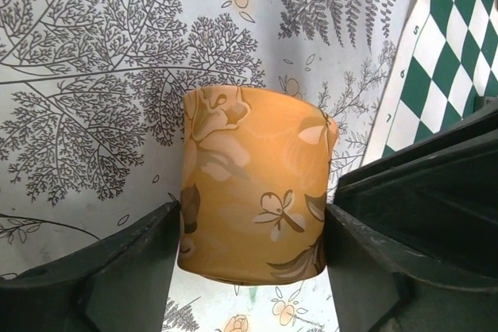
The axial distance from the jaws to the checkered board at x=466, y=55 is 21 cm.
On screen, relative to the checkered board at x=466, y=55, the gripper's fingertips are lower.
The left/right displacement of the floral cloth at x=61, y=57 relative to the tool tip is 7 cm left.
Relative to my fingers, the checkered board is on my right.
